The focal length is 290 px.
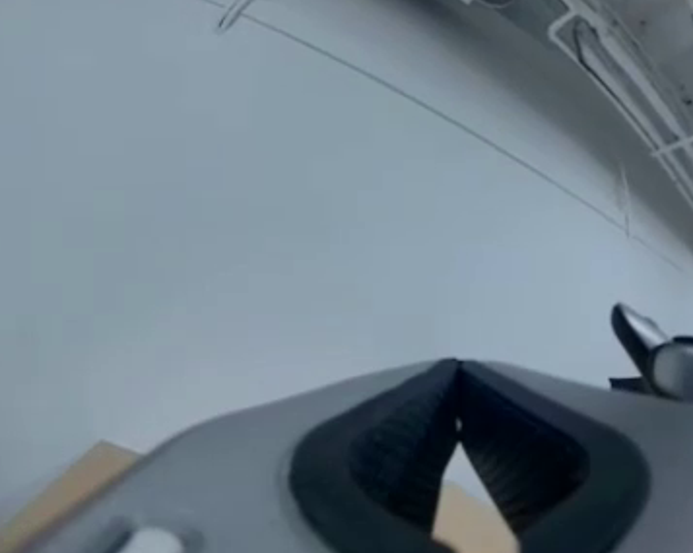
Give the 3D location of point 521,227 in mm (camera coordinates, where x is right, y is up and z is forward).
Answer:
(760, 198, 1119)

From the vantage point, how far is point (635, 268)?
1.392 m

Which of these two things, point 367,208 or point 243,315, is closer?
point 243,315

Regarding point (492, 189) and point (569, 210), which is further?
point (569, 210)

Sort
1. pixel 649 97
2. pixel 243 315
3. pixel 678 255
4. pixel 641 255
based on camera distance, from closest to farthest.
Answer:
pixel 243 315
pixel 649 97
pixel 641 255
pixel 678 255

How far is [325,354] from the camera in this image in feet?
2.746

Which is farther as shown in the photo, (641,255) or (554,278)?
(641,255)

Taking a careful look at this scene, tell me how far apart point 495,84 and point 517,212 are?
80.1 cm

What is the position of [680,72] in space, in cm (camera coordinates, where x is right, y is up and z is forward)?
(278.2, 170.6, 103.0)

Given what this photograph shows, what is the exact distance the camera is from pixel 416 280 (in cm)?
94.4

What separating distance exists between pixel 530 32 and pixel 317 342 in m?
2.262

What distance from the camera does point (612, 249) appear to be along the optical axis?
1.326 meters

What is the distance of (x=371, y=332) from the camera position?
881 millimetres

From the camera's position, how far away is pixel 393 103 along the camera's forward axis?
1.029m

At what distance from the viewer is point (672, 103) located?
96.3 centimetres

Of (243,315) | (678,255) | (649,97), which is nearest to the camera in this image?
(243,315)

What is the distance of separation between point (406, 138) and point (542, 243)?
0.799 meters

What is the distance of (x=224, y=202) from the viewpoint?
82.2 centimetres

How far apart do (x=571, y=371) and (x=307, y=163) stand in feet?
4.611

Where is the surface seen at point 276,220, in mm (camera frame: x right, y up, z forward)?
(-203, 155, 856)

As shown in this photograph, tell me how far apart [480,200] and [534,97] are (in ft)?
3.375

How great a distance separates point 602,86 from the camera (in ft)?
3.340

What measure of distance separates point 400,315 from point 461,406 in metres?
0.823
